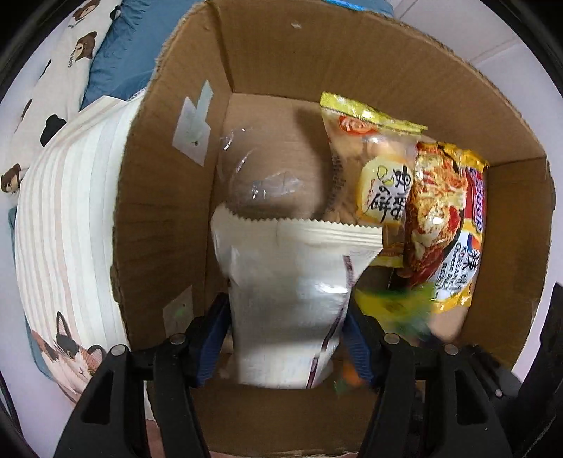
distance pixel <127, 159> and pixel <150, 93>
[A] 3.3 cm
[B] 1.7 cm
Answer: A
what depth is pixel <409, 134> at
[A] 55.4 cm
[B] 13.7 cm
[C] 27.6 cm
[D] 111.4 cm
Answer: B
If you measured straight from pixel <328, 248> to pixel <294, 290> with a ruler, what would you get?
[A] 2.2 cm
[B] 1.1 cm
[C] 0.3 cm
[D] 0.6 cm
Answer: A
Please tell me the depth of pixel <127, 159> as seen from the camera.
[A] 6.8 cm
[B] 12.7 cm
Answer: A
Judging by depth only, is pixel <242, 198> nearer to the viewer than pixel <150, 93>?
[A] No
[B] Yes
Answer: A
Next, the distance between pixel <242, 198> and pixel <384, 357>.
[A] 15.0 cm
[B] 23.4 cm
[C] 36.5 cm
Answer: A
